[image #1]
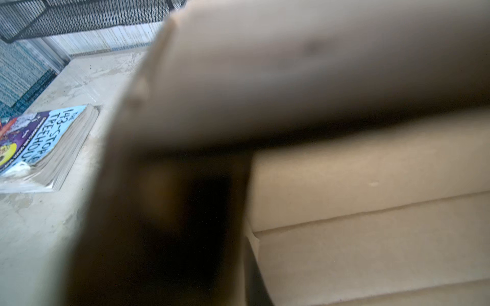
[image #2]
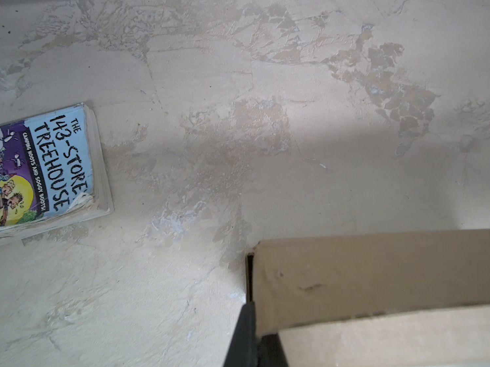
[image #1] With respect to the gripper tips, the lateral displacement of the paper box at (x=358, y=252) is ten centimetres to the right.
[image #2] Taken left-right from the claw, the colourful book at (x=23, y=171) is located twenty-five centimetres to the left.
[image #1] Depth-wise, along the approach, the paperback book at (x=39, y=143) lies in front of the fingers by fifteen centimetres.
